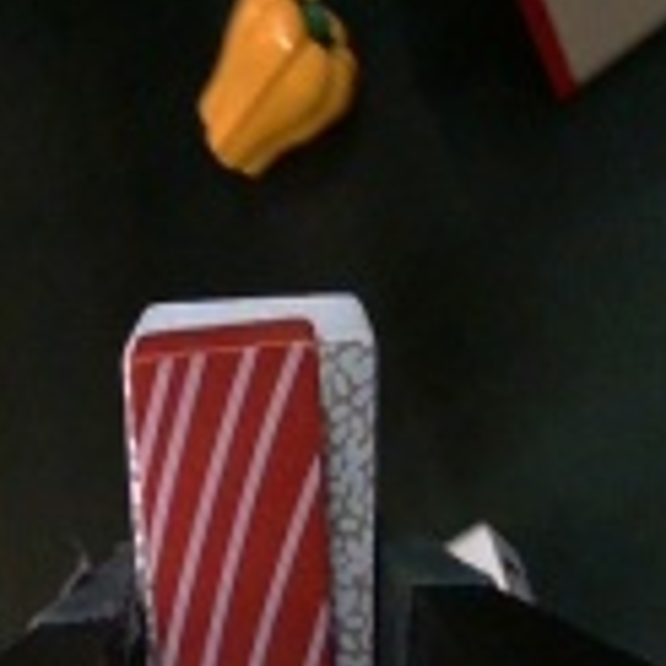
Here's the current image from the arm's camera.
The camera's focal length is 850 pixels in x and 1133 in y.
Operator: Which is more close to camera, point (663,203) or point (56,278)?
Robot: point (663,203)
Operator: Point (571,165) is how far from the camera?
Robot: 36.0 centimeters
Operator: Work out how much farther point (224,165) lies from the camera than point (506,197) does.
Robot: 8.4 centimeters
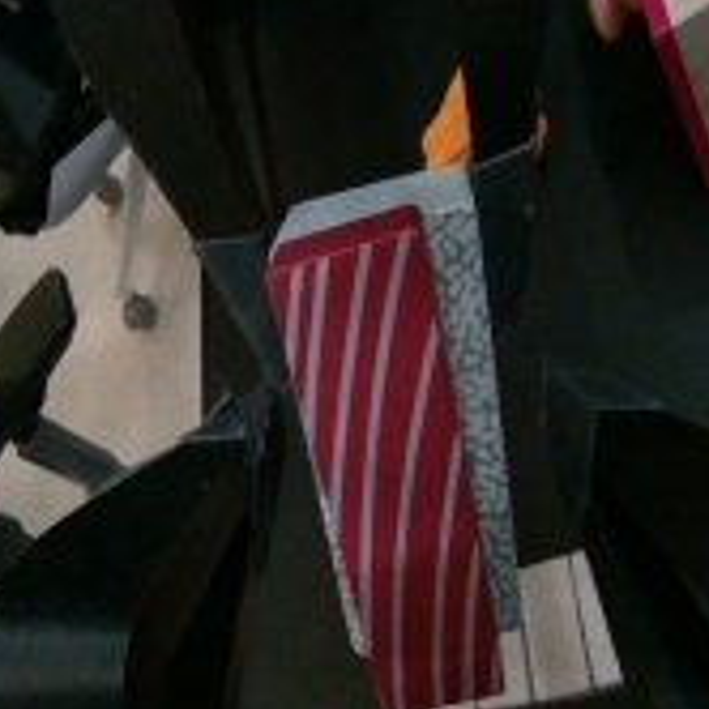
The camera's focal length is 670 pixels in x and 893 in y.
Operator: Which is more close to camera, point (655,493) or point (288,523)?
Robot: point (655,493)
Operator: Point (612,698) is how far from the camera?
Robot: 29.4 centimeters
Operator: Work out how much farther point (348,19) lies from the camera than point (540,335) does.
Robot: 18.5 centimeters
